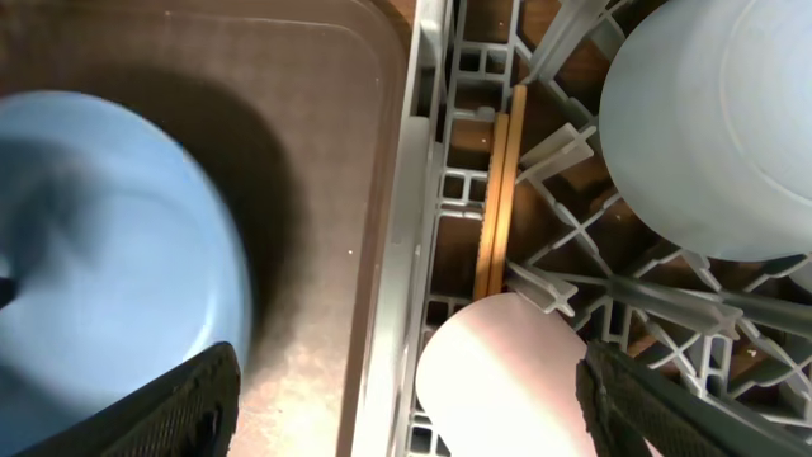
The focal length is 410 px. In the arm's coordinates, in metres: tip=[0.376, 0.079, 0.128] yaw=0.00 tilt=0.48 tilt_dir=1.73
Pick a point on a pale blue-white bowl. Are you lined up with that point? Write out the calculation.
Pale blue-white bowl: pixel (122, 255)
Spot straight below the gripper: (413, 333)
Offset right in the image ≈ -0.178 m
Offset up in the image ≈ 0.023 m
Image right, in the arm's axes = (cos(yaw), sin(yaw)) = (cos(0.00), sin(0.00)) = (1.000, 0.000)
Image up, in the arm's axes = (-sin(yaw), cos(yaw)) = (0.000, 1.000)
Move = offset right × image right + offset up × image up = -0.178 × (1.000, 0.000) + 0.023 × (0.000, 1.000) = (-0.178, 0.023) m
Goal = tip + move = (0.376, 0.079) + (-0.178, 0.023) = (0.198, 0.102) m
Length of the move = √((-0.178)² + 0.023²) = 0.179 m
Lined up (within 0.02 m)? 0.179 ≥ 0.02, so no
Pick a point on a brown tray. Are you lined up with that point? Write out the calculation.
Brown tray: pixel (263, 78)
Spot straight below the gripper: (413, 333)
Offset right in the image ≈ -0.093 m
Offset up in the image ≈ 0.127 m
Image right, in the arm's axes = (cos(yaw), sin(yaw)) = (cos(0.00), sin(0.00)) = (1.000, 0.000)
Image up, in the arm's axes = (-sin(yaw), cos(yaw)) = (0.000, 1.000)
Move = offset right × image right + offset up × image up = -0.093 × (1.000, 0.000) + 0.127 × (0.000, 1.000) = (-0.093, 0.127) m
Goal = tip + move = (0.376, 0.079) + (-0.093, 0.127) = (0.283, 0.206) m
Length of the move = √((-0.093)² + 0.127²) = 0.157 m
Lined up (within 0.02 m)? 0.157 ≥ 0.02, so no
